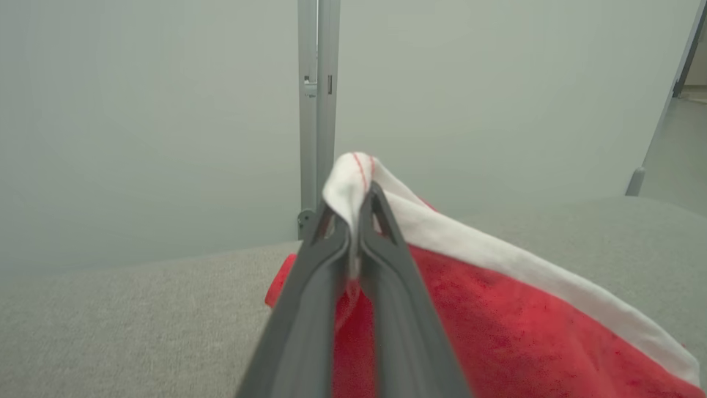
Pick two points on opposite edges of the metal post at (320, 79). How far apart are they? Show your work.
True size ~ 7.3 cm
Endpoints: (299, 79), (339, 79)
Size in pixels = 339 - 299 = 40 px
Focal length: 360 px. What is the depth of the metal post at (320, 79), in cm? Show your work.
Depth = focal length * true size / size in pixels = 360 * 7.3 / 40 = 65.7 cm
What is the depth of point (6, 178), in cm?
52.2
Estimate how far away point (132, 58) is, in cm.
52.3
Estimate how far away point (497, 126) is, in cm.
80.0
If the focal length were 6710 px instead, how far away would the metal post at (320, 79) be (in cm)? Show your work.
Depth = focal length * true size / size in pixels = 6710 * 7.3 / 40 = 1224.6 cm
